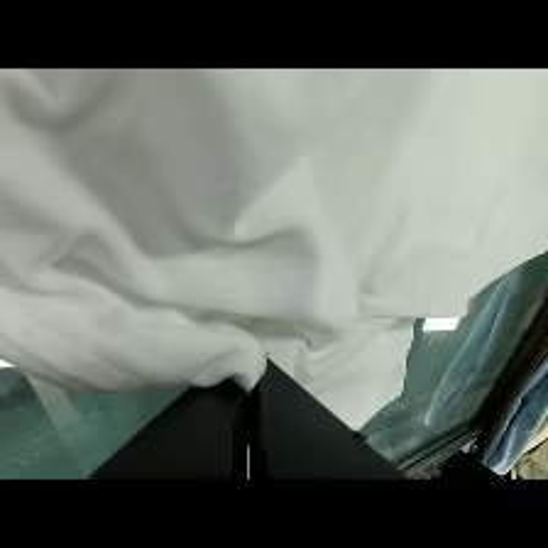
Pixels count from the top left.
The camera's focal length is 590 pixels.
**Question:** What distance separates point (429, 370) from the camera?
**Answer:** About 0.433 metres.

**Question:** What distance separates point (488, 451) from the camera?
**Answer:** About 0.701 metres.

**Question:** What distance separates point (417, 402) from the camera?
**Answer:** About 0.451 metres.

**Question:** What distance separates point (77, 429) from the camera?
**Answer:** About 0.172 metres.

